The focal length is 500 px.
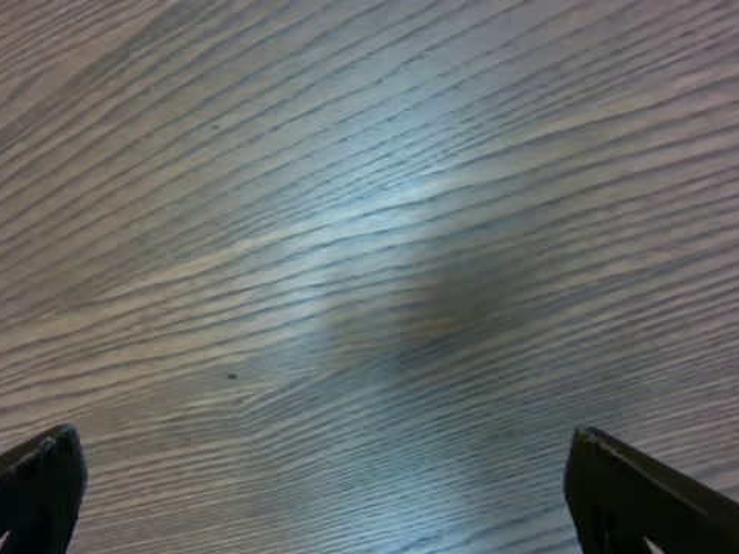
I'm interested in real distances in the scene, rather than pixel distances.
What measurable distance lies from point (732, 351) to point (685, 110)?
103 millimetres

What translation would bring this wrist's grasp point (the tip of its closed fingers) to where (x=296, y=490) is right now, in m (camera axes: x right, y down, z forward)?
(-0.027, 0.071, 0.151)

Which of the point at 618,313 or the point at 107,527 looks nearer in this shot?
the point at 618,313

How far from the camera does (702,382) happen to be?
226 mm

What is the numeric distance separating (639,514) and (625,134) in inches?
7.25

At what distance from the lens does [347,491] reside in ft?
0.80

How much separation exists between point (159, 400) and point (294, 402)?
7.2cm

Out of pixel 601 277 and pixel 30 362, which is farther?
pixel 30 362

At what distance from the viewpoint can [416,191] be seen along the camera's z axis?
9.05 inches

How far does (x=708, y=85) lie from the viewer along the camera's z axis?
21.7 cm

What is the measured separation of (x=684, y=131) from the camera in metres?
0.22

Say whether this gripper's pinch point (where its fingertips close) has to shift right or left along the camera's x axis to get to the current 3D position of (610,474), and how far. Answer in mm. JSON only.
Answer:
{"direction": "right", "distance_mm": 49}

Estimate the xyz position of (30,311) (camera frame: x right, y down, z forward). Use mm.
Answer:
(-182, 19, 250)

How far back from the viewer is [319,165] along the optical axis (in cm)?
23.2

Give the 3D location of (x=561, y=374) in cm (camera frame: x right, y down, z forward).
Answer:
(8.4, 4.3, 23.1)

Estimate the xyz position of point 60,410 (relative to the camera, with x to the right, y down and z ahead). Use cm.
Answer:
(-16.6, 7.2, 25.3)

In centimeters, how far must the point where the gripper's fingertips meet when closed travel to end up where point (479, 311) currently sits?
15.0

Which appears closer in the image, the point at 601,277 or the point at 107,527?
the point at 601,277

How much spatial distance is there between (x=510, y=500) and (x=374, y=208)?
14.9 cm

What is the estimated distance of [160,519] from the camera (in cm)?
25.3

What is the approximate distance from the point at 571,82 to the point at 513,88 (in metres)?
0.02

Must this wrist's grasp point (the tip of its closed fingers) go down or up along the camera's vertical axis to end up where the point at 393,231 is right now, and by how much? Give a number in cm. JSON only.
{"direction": "up", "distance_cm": 5.5}

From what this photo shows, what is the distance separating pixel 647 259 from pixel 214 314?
0.20 metres

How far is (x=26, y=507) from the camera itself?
74 millimetres

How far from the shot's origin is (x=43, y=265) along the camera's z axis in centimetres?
24.8
